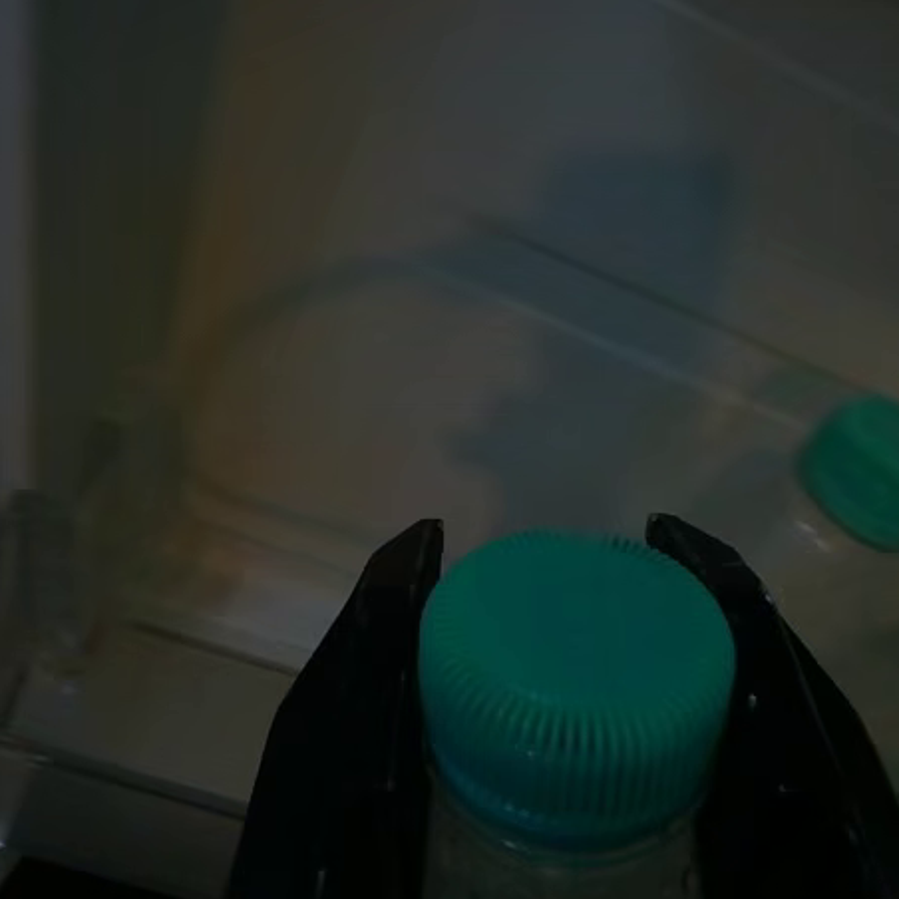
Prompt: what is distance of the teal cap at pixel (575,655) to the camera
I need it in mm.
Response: 68 millimeters

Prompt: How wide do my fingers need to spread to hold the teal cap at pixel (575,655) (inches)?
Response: 1 inch

